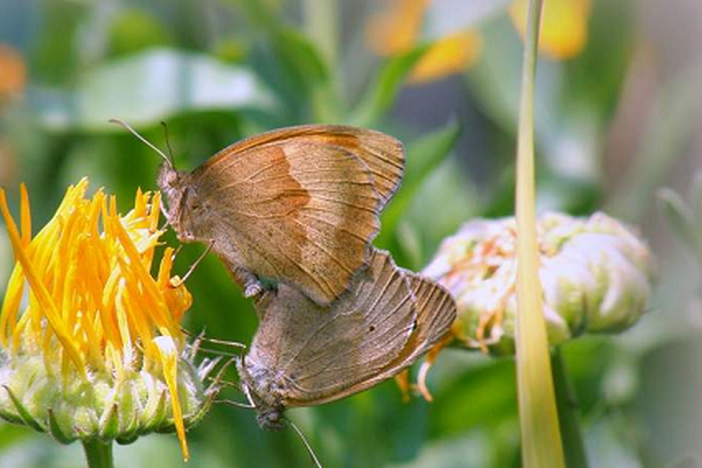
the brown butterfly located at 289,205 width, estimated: 27 mm
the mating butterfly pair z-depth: 225 mm
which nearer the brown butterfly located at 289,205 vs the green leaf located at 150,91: The brown butterfly
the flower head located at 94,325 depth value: 203 mm
